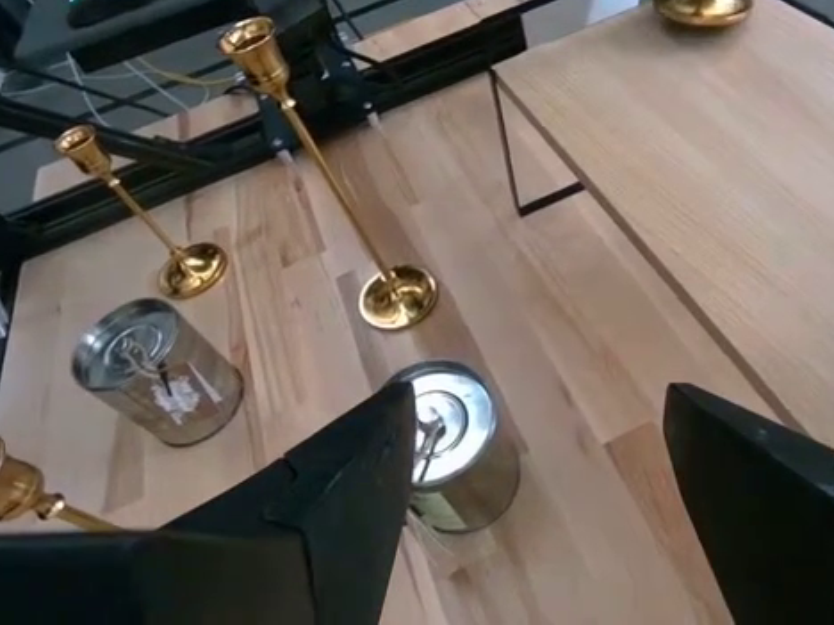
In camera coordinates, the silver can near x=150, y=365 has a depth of 38.0 centimetres.
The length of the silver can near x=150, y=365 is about 11.3 centimetres.
